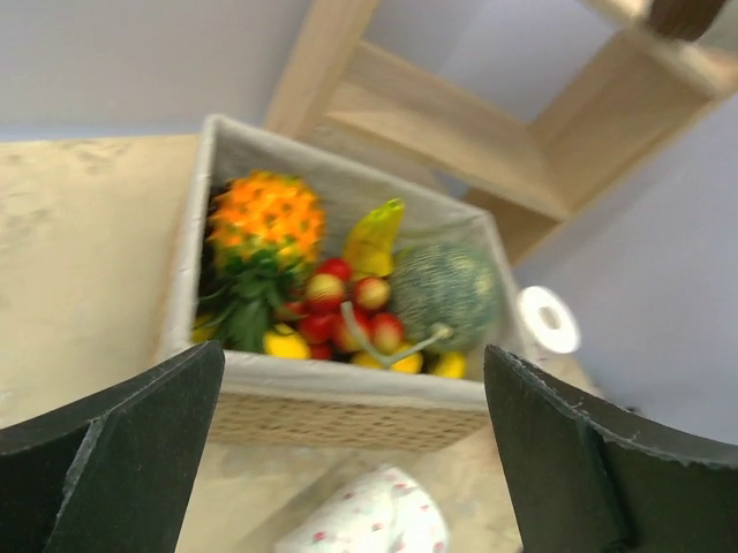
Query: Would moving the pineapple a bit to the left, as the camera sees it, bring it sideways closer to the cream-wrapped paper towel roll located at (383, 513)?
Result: no
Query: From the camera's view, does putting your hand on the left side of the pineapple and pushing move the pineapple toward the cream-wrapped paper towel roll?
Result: yes
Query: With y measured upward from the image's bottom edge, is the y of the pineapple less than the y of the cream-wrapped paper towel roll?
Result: no
